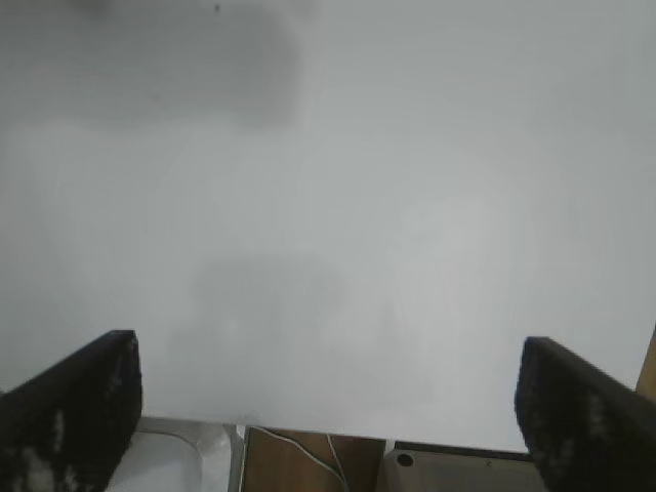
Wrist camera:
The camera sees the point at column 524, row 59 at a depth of 29.7 cm.
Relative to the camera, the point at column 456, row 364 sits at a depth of 31.0 cm.
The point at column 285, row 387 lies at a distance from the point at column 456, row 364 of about 10.1 cm.
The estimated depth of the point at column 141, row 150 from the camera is 29.4 cm.
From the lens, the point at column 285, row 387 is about 30.9 cm away.
